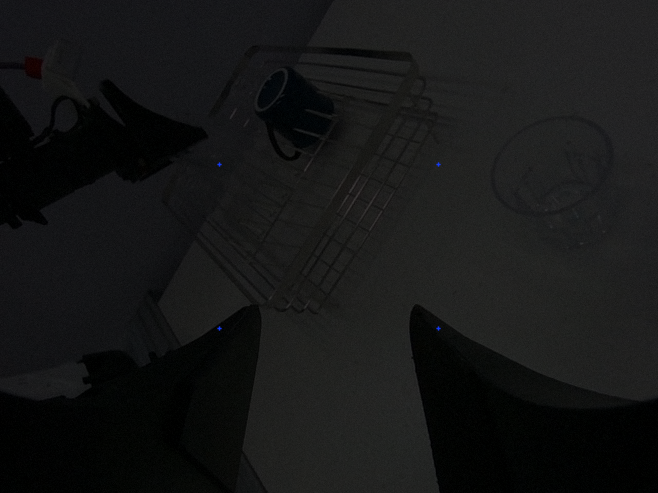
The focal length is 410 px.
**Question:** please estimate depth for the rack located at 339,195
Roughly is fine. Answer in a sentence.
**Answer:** It's 0.40 m away.

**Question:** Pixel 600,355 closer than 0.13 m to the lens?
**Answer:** no

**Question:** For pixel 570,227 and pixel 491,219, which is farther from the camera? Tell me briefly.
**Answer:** Probably pixel 491,219.

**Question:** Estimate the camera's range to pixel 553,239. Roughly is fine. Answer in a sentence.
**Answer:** That's 0.36 m.

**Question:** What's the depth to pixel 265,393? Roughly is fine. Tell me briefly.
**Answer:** Depth: 0.52 m.

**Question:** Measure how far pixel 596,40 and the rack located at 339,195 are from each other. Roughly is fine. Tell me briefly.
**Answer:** Looks like 0.30 m.

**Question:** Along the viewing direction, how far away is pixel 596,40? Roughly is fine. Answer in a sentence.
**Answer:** It's about 0.40 m away.

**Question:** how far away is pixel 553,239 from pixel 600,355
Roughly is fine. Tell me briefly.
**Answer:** 0.11 m or so.

